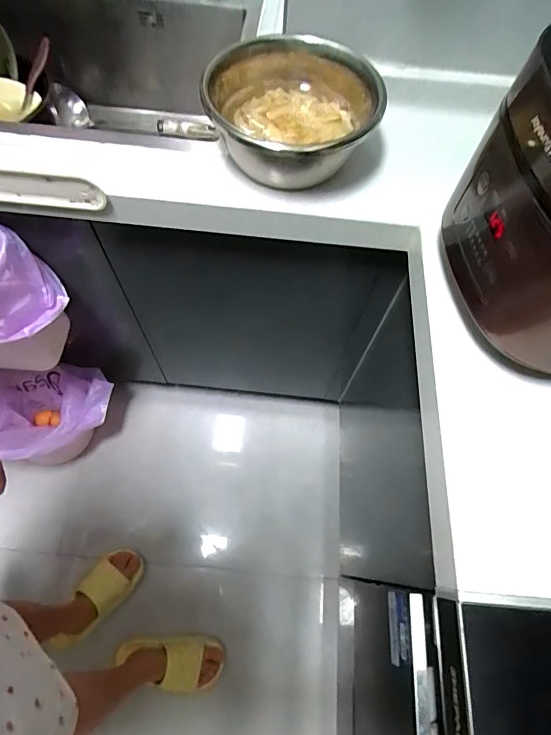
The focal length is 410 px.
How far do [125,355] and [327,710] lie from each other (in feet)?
3.124

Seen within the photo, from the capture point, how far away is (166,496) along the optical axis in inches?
47.59

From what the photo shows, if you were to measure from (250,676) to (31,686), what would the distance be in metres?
0.588

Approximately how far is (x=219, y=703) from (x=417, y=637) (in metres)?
0.764

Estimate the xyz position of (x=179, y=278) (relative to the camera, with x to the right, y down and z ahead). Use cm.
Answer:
(-18.0, -16.8, 77.5)

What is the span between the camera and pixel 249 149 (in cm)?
46.8

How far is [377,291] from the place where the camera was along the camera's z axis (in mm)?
696

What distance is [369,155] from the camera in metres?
0.505

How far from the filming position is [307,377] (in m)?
1.074

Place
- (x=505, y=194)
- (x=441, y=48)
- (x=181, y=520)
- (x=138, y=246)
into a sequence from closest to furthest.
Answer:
(x=505, y=194), (x=138, y=246), (x=441, y=48), (x=181, y=520)

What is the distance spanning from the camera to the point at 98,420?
1.044 m

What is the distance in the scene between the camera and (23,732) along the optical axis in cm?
49.7

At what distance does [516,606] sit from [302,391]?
81.4cm

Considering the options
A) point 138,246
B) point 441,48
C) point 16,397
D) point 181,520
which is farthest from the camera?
point 181,520

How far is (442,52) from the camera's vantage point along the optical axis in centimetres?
92.5

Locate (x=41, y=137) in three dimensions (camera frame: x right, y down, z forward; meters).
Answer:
(-0.312, -0.307, 0.549)

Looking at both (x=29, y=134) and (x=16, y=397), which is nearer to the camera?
(x=29, y=134)

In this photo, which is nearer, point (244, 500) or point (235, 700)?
point (235, 700)

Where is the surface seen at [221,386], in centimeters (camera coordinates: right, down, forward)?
(-15.1, 5.2, 115.4)

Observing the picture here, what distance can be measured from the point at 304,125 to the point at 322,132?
27 millimetres

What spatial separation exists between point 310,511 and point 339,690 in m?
0.404

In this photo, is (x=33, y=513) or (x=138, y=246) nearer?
(x=138, y=246)

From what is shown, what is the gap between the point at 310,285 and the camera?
73.8 centimetres
